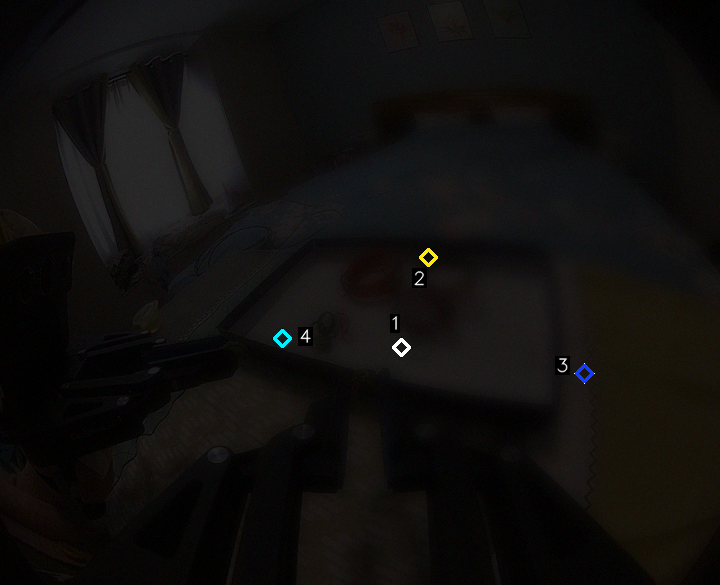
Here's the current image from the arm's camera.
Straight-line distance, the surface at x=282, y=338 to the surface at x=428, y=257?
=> 184 millimetres
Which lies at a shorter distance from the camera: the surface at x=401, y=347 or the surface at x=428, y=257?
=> the surface at x=401, y=347
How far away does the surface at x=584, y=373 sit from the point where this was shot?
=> 153 millimetres
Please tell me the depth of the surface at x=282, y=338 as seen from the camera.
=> 269 millimetres
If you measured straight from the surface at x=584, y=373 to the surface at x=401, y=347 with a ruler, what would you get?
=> 153 millimetres
